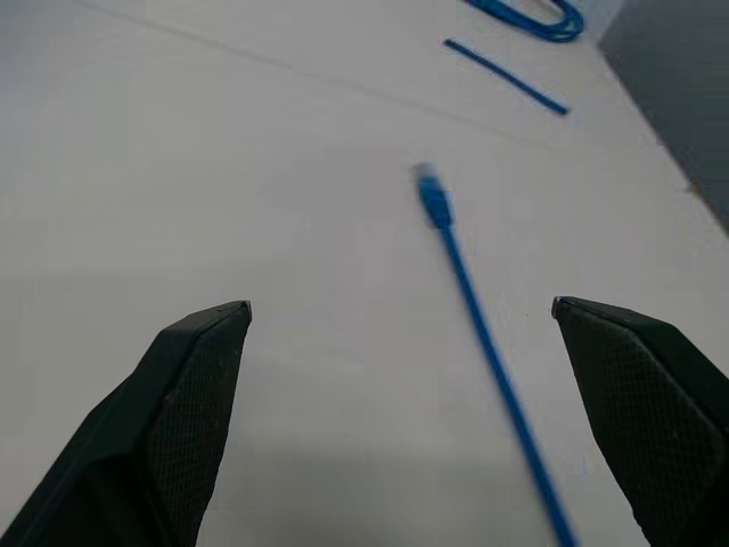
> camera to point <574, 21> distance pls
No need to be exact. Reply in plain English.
The camera depth at point <574, 21> is 552 millimeters.
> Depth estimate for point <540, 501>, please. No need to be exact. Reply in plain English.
Point <540, 501> is at a depth of 154 millimeters.
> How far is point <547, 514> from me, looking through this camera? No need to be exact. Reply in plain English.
The distance from the camera to point <547, 514> comes out to 151 millimeters.
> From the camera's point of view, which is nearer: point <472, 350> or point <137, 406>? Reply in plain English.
Out of point <472, 350> and point <137, 406>, closest to the camera is point <137, 406>.
